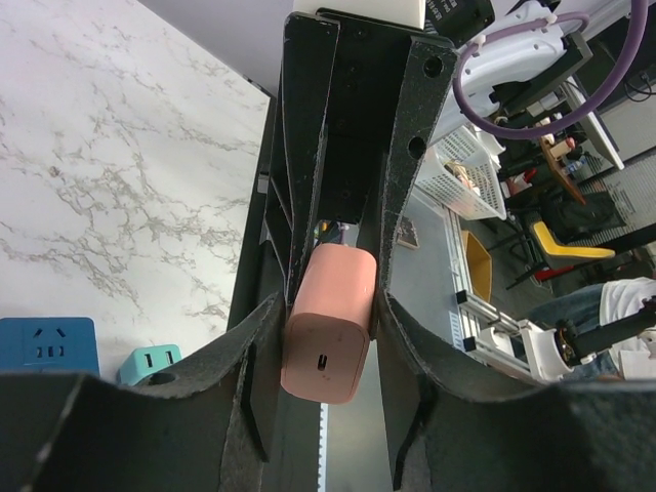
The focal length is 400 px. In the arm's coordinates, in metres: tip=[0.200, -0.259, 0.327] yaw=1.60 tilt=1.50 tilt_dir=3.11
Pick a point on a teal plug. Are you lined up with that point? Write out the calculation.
Teal plug: pixel (145, 361)
Spot straight below the gripper: (329, 297)
Offset right in the image ≈ 0.003 m
Offset up in the image ≈ 0.038 m (as if seen from straight overhead; perspective puts the point's pixel below the landing spot)
Image right, in the arm's axes = (cos(yaw), sin(yaw)) = (cos(1.60), sin(1.60)) = (-0.029, 1.000)
Image up, in the arm's axes = (-sin(yaw), cos(yaw)) = (-1.000, -0.029)
Move = offset right × image right + offset up × image up = 0.003 × (-0.029, 1.000) + 0.038 × (-1.000, -0.029) = (-0.038, 0.002) m
Goal = tip + move = (0.200, -0.259) + (-0.038, 0.002) = (0.162, -0.257) m
Length of the move = √((-0.038)² + 0.002²) = 0.038 m
Lined up (within 0.02 m)? 0.038 ≥ 0.02, so no
